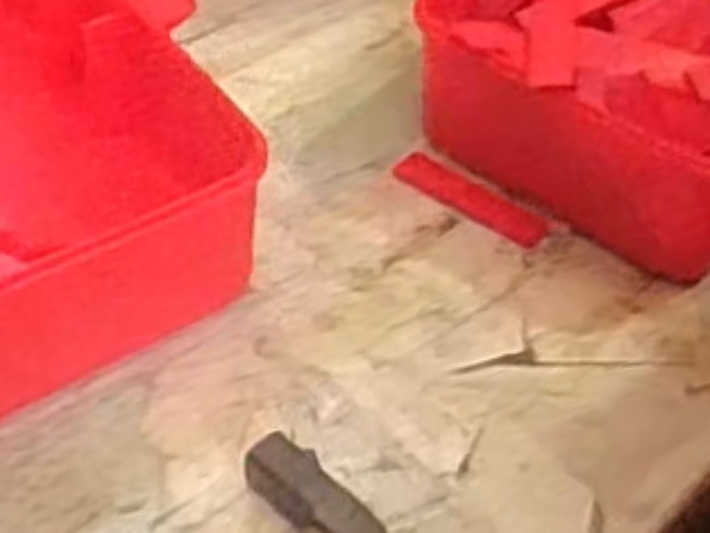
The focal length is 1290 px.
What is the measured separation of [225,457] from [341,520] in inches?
2.63

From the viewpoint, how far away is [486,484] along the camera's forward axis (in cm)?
54.4

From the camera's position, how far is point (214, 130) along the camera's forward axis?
23.60 inches

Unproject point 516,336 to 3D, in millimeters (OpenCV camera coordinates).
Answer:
(76, 33, 606)

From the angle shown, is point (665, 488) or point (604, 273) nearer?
point (665, 488)

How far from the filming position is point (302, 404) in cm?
57.4

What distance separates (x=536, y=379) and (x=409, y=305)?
2.93 inches

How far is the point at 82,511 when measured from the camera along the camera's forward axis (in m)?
0.54

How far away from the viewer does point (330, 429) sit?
0.57m

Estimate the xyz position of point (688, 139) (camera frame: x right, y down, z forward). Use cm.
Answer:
(15.6, -5.9, 59.2)

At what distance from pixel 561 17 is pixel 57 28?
260 mm

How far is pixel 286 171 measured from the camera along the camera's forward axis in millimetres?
682

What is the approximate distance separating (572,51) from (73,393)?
281 mm

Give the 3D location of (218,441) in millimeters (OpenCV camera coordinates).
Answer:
(-57, 73, 558)

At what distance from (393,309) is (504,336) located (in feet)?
0.18

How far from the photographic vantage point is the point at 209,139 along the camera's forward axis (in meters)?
0.60

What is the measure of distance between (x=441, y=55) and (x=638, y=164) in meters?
0.12

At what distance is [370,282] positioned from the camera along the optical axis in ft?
2.07

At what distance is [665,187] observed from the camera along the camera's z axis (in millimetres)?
593

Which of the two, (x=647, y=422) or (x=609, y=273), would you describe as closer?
(x=647, y=422)
